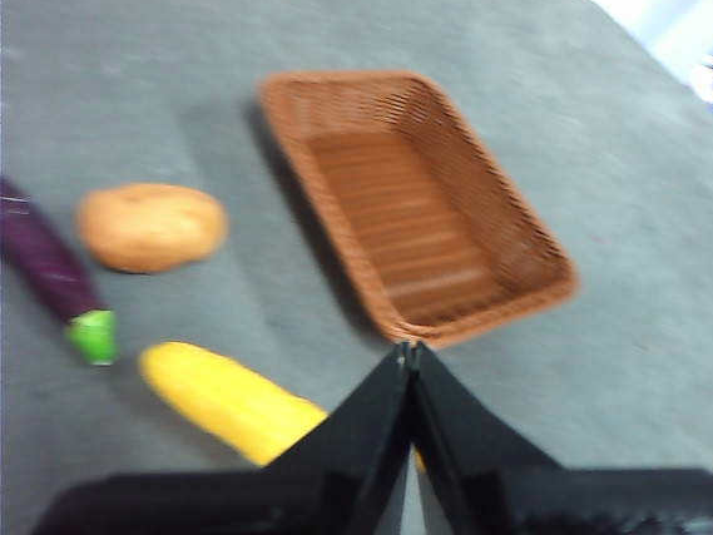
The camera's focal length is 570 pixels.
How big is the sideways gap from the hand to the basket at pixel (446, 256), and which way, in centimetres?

3.4 centimetres right, roughly.

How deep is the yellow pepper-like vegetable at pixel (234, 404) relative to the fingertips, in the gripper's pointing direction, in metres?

0.166 metres or so.

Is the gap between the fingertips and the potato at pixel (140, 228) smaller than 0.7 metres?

yes

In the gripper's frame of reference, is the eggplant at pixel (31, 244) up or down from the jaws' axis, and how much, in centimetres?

The up/down move of the end effector in its own frame that lines it up with the eggplant at pixel (31, 244) is 5.3 centimetres down.

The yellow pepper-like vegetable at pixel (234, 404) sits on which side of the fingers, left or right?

The yellow pepper-like vegetable at pixel (234, 404)? left.

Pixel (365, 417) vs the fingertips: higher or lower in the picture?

In the picture, pixel (365, 417) appears lower than the fingertips.

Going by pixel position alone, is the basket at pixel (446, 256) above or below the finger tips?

In the camera image, the basket at pixel (446, 256) is above the finger tips.

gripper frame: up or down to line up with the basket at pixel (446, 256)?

To aim directly at the basket at pixel (446, 256), the end effector must shift, in its own frame, down.

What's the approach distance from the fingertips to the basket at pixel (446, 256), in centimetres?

Looks like 37.3 centimetres.

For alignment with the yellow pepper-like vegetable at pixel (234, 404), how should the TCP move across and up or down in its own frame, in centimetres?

It's 10.3 centimetres left and 13.2 centimetres down in the gripper's frame.

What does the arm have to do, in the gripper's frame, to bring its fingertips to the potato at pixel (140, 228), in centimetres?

The TCP reaches the potato at pixel (140, 228) after a tool-frame translation of 17.8 centimetres left, 5.0 centimetres down and 24.2 centimetres forward.

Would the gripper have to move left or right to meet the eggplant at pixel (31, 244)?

The answer is left.

